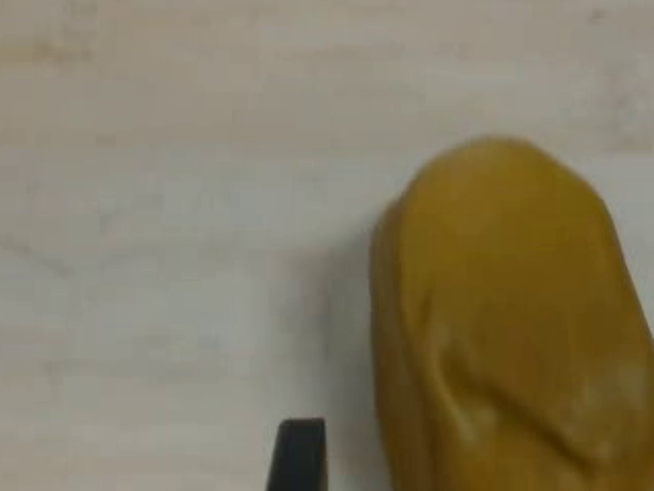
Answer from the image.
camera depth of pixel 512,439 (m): 0.203
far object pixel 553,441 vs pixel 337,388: pixel 337,388
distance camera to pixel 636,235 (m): 0.265
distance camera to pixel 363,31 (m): 0.282
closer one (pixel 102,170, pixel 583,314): pixel 583,314
